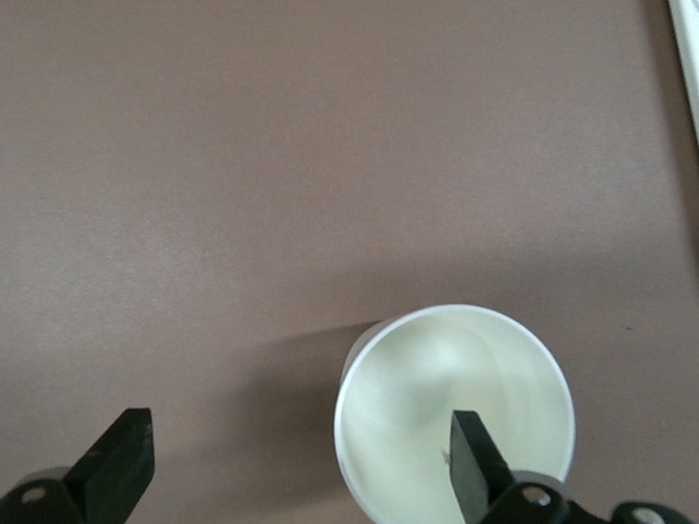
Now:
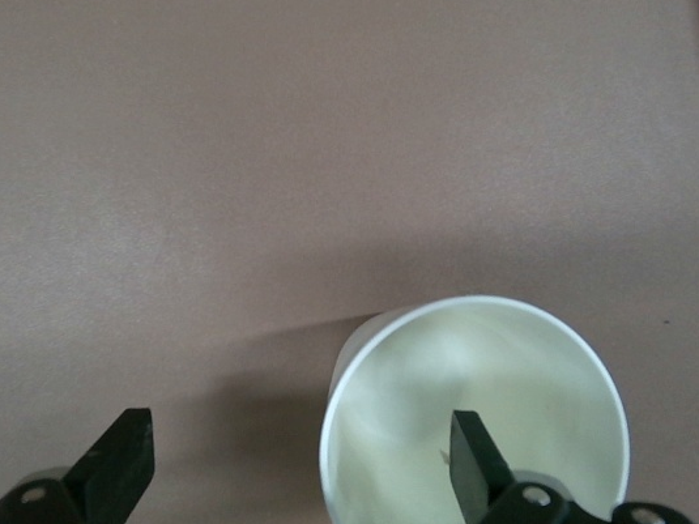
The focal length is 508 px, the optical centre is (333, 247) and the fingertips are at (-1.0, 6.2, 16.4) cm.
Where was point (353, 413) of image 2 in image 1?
[359, 404]
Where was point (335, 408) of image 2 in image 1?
[343, 401]
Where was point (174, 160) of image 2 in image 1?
[209, 191]
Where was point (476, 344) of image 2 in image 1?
[462, 347]
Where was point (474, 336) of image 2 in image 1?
[461, 340]
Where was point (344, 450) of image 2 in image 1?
[352, 433]
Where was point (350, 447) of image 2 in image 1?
[358, 432]
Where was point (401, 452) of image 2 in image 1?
[400, 439]
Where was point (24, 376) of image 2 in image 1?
[83, 373]
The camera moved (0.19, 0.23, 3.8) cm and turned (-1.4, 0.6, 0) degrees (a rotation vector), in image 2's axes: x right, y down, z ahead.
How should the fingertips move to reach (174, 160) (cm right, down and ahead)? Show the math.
Match in image 1: (209, 191)
Lens distortion: small
Without the rotation = (209, 191) rotated by (1.4, -0.6, 0) degrees = (203, 178)
Shift in x = 203 - 174 = 29 px
Pixels from centre = 203 - 333 = -130 px
Depth = (focal length * move right - pixels from centre * move ahead) / shift = (508 * 0.19 - (-130) * 3.8) / 29 = (96.52 - (-494)) / 29 = 590.52 / 29 = 20.4 cm
Right of the camera = (x - centre x) * depth / focal length = (174 - 333) * 20.4 / 508 = -6.4 cm
Down from the camera = (y - centre y) * depth / focal length = (160 - 247) * 20.4 / 508 = -3.5 cm
From the fingertips = (right, down, depth) - fingertips = (-6.4, -3.5, 20.4) - (-1.0, 6.2, 16.4) = (-5.4, -9.7, 4.0) cm
Would closing now pinch that exact spot? no
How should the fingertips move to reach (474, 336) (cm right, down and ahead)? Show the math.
Match in image 1: (461, 340)
Lens distortion: small
Without the rotation = (461, 340) rotated by (1.4, -0.6, 0) degrees = (455, 327)
Shift in x = 455 - 474 = -19 px
Pixels from centre = 455 - 333 = 122 px
Depth = (focal length * move right - pixels from centre * move ahead) / shift = (508 * 0.19 - 122 * 3.8) / (-19) = (96.52 - 463.6) / (-19) = -367.08 / (-19) = 19.3 cm
Right of the camera = (x - centre x) * depth / focal length = (474 - 333) * 19.3 / 508 = 5.4 cm
Down from the camera = (y - centre y) * depth / focal length = (336 - 247) * 19.3 / 508 = 3.4 cm
From the fingertips = (right, down, depth) - fingertips = (5.4, 3.4, 19.3) - (-1.0, 6.2, 16.4) = (6.4, -2.8, 2.9) cm
Would closing now pinch that exact spot? no
